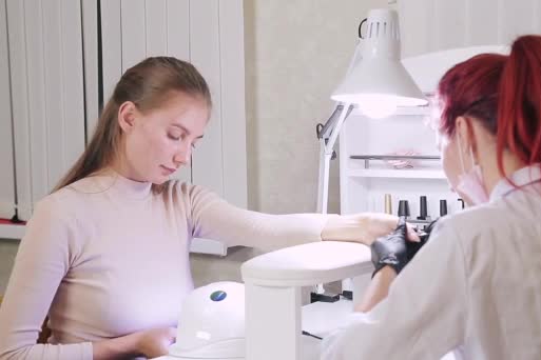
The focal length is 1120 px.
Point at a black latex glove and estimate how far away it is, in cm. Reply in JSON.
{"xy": [391, 248], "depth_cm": 189.1}
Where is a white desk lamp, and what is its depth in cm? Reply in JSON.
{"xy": [367, 88], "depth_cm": 196.9}
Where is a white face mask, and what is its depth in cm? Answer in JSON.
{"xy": [470, 180], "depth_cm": 176.7}
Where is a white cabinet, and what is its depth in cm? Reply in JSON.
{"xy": [424, 143], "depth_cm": 272.4}
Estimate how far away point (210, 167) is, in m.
3.29
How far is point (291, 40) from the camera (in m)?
3.14
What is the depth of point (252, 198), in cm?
326.7
